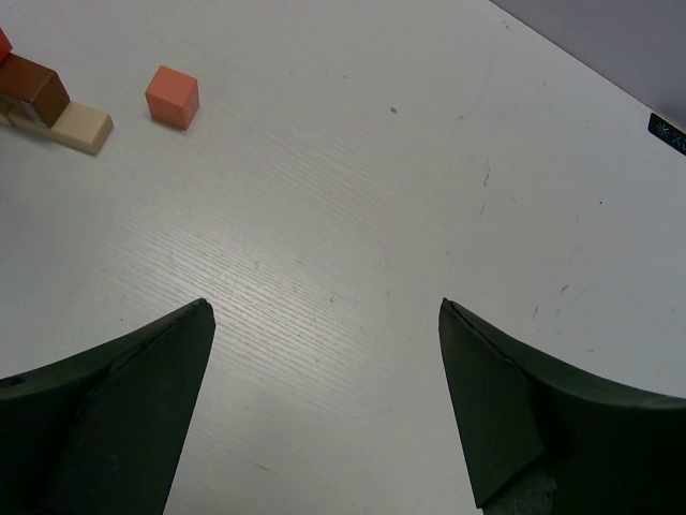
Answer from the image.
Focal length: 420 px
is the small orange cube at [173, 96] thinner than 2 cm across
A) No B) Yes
A)
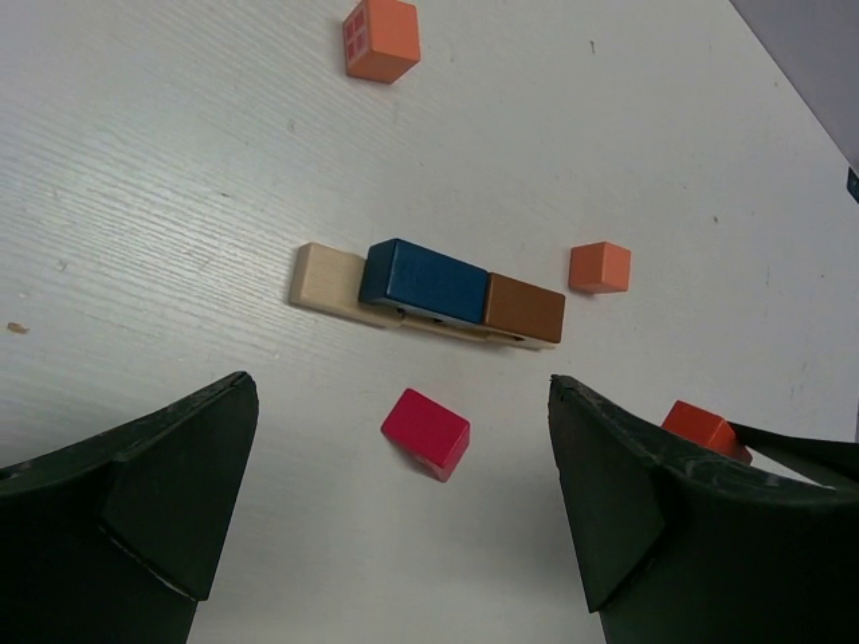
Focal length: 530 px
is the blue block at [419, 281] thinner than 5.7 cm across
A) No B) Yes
B)
